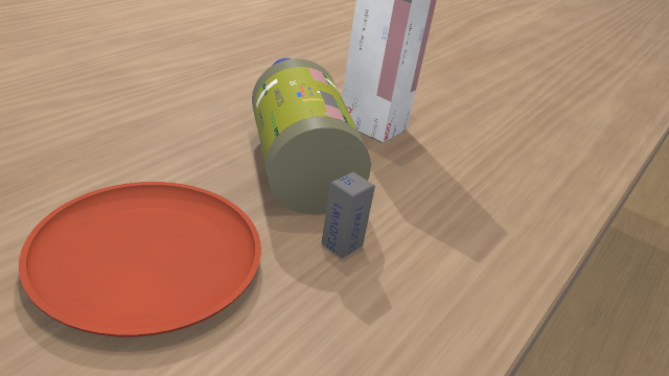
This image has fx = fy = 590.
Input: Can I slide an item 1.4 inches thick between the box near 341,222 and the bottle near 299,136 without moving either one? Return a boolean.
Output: False
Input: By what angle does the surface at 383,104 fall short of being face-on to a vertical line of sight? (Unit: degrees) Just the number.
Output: 90
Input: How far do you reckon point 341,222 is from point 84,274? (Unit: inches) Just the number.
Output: 6.0
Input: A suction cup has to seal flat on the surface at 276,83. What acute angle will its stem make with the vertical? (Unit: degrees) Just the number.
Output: 38
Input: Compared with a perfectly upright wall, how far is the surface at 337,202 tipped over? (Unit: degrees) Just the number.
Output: 0
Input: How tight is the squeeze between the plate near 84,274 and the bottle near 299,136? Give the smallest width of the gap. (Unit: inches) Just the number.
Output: 0.9
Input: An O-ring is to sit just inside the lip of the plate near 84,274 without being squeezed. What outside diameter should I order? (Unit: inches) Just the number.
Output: 5.0
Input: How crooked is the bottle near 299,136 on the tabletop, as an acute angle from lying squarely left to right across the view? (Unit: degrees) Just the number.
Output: 78
